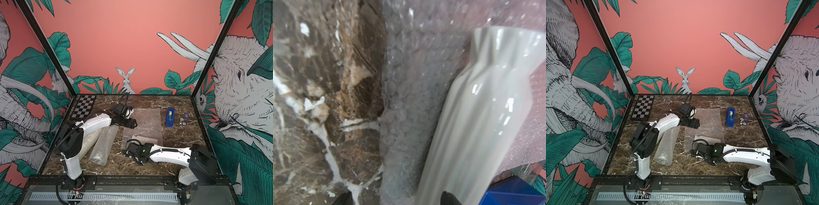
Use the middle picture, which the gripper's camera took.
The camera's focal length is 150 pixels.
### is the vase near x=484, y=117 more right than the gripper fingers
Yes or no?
Yes.

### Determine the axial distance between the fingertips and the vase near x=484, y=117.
3 cm.

